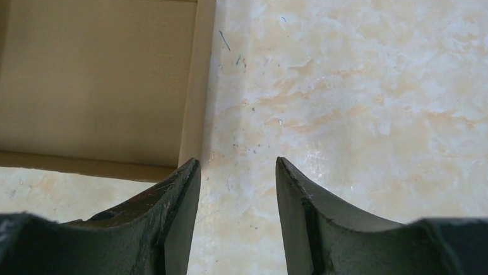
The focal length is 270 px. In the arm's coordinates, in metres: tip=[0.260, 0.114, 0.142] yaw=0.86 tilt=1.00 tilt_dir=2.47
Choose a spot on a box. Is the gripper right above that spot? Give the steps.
Box: at (95, 45)
Going straight down, the gripper lands at: (246, 162)
Gap right in the picture ≈ -0.162 m
Gap up in the picture ≈ 0.123 m
Picture right, in the arm's axes = (cos(yaw), sin(yaw)) = (cos(0.86), sin(0.86)) = (0.652, 0.758)
Picture up, in the arm's axes = (-sin(yaw), cos(yaw)) = (-0.758, 0.652)
Move = gap right * picture right + gap up * picture up = -0.162 * (0.652, 0.758) + 0.123 * (-0.758, 0.652) = (-0.199, -0.043) m
New position = tip + move = (0.260, 0.114) + (-0.199, -0.043) = (0.061, 0.071) m
Length of the move = sqrt((-0.199)^2 + (-0.043)^2) = 0.204 m
Lined up (within 0.02 m)? 0.204 >= 0.02, so no
